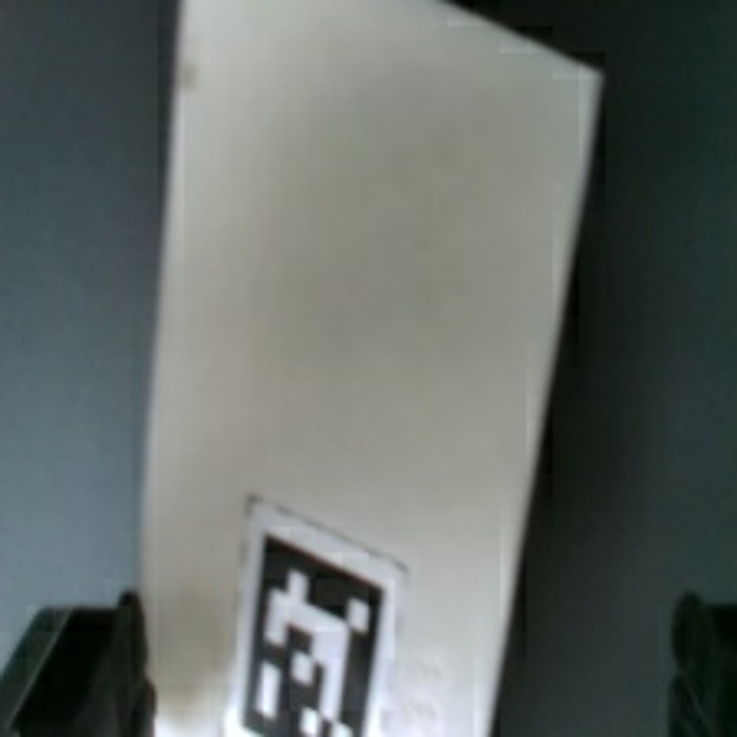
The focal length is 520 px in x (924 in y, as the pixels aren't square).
the spot at x=705, y=189 depth (cm): 10.5
lens-to-spot at x=126, y=152 distance (cm): 10.9
d(the spot at x=705, y=534, the spot at x=34, y=80) (cm): 15.2
camera depth of the spot at x=146, y=689 (cm): 9.6
the spot at x=34, y=80 distance from viewpoint (cm): 10.9
the spot at x=192, y=399 vs the spot at x=705, y=534 farther: spot at x=705, y=534
the spot at x=406, y=537 distance to camera (cm): 9.0
